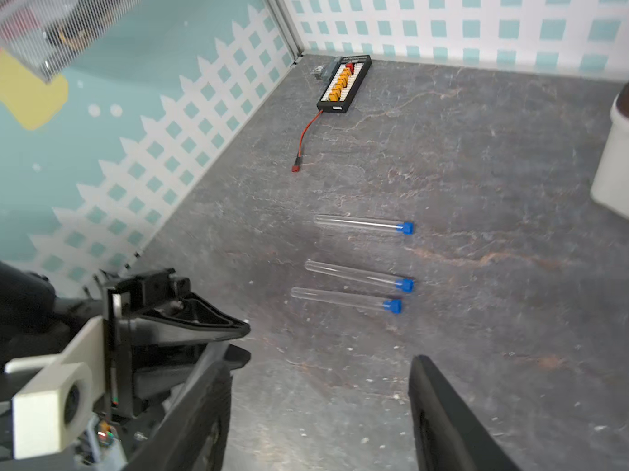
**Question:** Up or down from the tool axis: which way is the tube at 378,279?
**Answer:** down

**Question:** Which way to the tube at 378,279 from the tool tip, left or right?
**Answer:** right

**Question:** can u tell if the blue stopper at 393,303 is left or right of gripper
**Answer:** right

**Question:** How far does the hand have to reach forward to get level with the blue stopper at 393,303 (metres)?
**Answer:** 0.230 metres

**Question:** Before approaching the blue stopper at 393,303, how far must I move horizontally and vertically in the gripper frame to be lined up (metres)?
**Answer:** 0.094 metres to the right, 0.177 metres down

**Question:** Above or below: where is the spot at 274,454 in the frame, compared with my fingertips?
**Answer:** below

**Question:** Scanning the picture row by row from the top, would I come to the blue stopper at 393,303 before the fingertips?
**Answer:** yes

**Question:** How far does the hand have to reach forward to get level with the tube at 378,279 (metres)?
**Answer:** 0.268 metres

